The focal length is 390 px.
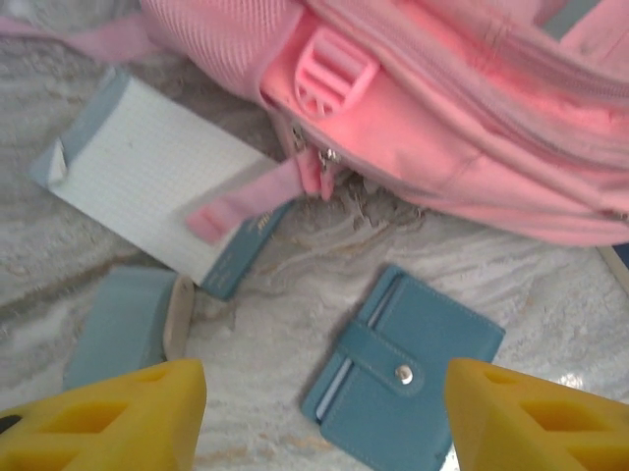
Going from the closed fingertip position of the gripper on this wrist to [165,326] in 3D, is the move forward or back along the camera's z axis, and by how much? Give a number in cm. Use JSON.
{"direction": "forward", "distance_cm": 10.4}

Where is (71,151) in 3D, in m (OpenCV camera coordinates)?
(-0.156, -0.053, 0.240)

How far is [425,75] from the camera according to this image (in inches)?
6.33

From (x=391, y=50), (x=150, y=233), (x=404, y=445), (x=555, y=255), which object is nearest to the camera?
(x=391, y=50)

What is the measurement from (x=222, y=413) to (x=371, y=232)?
0.143 metres

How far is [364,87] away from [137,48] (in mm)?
197

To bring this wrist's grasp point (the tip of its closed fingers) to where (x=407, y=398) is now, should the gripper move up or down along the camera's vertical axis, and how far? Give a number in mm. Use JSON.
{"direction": "down", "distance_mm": 56}

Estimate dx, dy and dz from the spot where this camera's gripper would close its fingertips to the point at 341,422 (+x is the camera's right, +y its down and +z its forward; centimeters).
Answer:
(1.1, 6.8, 11.8)

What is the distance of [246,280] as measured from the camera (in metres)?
0.241

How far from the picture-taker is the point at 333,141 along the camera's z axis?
19.0 cm

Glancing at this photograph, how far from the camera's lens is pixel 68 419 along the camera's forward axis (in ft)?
0.220

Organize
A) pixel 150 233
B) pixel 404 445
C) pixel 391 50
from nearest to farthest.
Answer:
pixel 391 50 < pixel 404 445 < pixel 150 233

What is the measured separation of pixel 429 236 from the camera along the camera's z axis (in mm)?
255

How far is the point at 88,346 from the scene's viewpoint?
17.6cm

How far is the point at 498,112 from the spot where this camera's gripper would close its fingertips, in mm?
131

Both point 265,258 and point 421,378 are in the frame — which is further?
point 265,258

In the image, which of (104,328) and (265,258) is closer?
(104,328)

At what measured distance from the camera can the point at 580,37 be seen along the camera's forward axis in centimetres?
15.6

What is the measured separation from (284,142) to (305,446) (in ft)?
0.580

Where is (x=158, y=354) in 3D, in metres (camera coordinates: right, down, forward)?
(-0.081, 0.060, 0.193)

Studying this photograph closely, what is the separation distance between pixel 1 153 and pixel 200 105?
134mm

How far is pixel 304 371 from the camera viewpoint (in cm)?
23.0

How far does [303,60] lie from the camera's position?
17.6cm

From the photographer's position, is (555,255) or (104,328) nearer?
(104,328)

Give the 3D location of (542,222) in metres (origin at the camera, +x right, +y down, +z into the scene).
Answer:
(0.105, -0.007, 0.181)

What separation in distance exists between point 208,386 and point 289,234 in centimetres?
10.3

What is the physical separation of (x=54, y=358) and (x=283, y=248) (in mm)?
149
